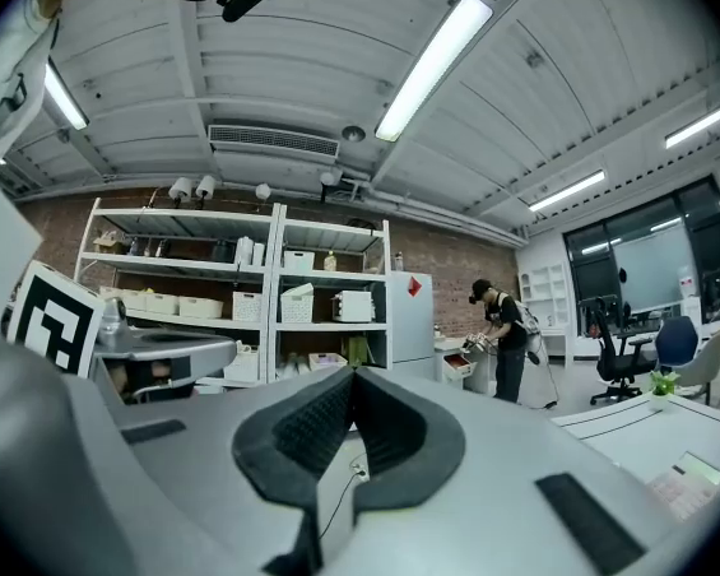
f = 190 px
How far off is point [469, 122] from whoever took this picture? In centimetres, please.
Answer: Maybe 135.3 cm.
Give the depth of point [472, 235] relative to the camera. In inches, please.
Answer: Looks like 124.5 in.
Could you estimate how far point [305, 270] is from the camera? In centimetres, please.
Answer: It's 150.1 cm away.
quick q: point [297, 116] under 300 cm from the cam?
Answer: yes
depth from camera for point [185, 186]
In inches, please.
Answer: 48.5 in, roughly.
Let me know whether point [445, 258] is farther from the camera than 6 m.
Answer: no
